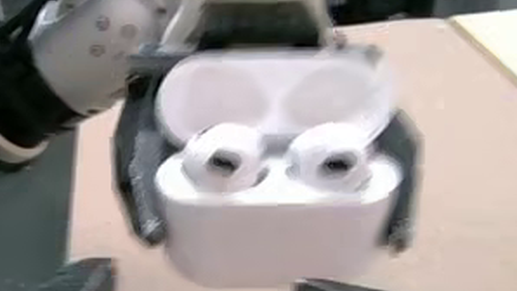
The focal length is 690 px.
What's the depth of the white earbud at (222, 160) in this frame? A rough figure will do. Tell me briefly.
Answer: 5 in, roughly.
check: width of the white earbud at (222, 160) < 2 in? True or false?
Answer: true
